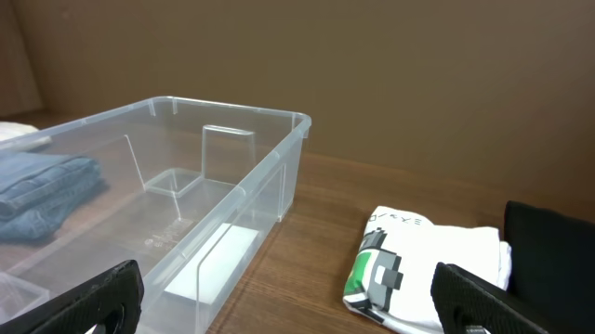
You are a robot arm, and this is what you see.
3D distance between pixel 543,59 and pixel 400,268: 16.4 inches.
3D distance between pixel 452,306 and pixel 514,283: 11.7 inches.
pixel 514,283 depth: 12.1 inches.
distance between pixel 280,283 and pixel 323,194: 8.1 inches.
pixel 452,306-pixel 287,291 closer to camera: Pixel 452,306.
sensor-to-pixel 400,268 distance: 12.0 inches.
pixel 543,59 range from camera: 18.1 inches.
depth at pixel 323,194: 19.9 inches.
